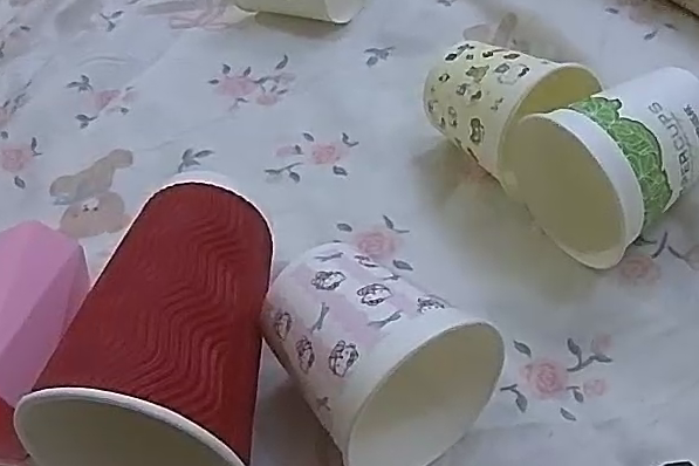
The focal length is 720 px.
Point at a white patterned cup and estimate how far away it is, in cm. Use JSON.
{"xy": [382, 361], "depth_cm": 22.1}
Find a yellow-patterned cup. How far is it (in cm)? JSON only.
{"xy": [487, 97], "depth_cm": 31.3}
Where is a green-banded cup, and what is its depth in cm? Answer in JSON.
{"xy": [604, 168], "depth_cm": 26.2}
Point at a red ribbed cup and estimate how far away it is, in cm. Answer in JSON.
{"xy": [153, 355], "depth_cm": 22.6}
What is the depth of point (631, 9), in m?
0.398
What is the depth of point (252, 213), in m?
0.302
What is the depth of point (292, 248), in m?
0.339
